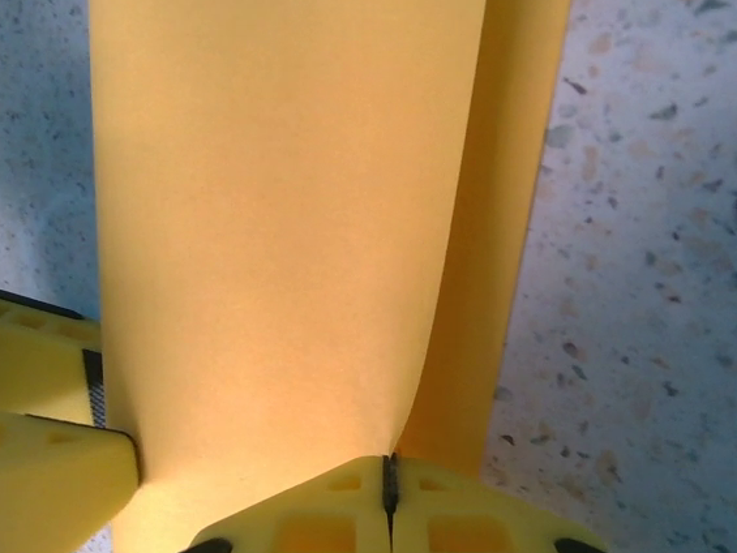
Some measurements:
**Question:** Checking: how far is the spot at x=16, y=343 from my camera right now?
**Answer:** 0.136 m.

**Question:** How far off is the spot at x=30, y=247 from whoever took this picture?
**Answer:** 0.193 m.

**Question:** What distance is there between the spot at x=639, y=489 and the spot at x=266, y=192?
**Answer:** 0.081 m.

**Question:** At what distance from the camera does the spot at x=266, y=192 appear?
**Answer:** 0.098 m.

